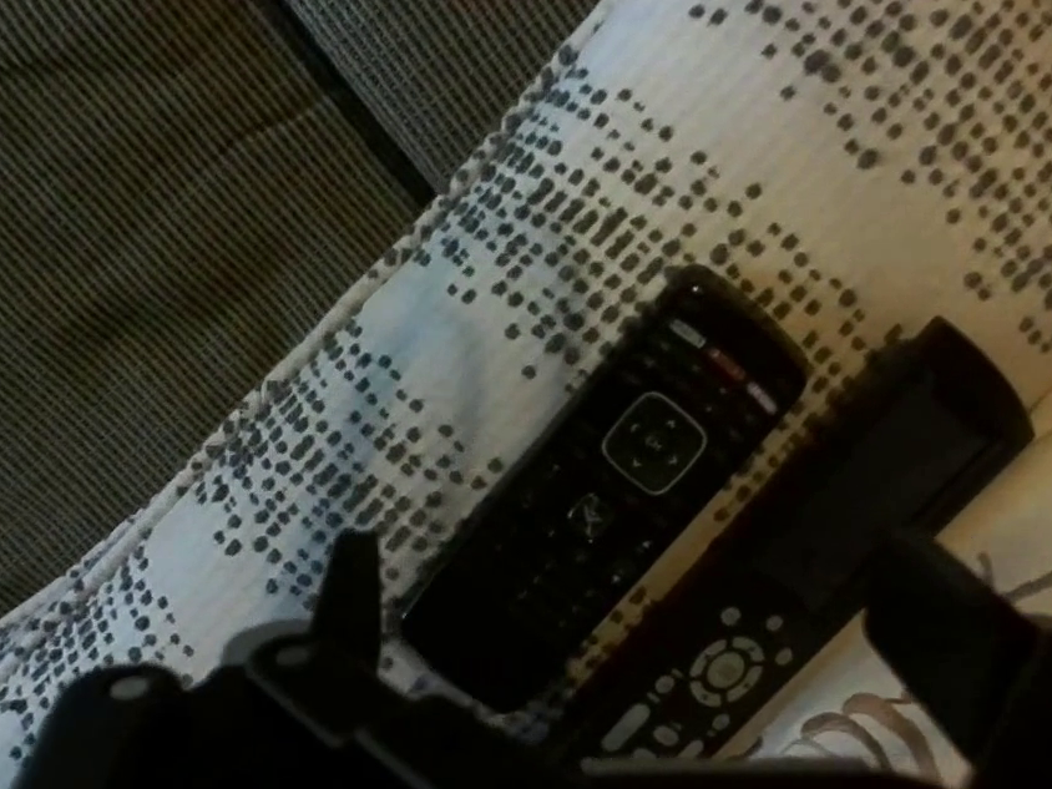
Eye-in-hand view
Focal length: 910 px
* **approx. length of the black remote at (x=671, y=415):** 15.0 cm.
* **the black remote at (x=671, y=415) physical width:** 5.3 cm.
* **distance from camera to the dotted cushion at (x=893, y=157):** 29.0 cm.
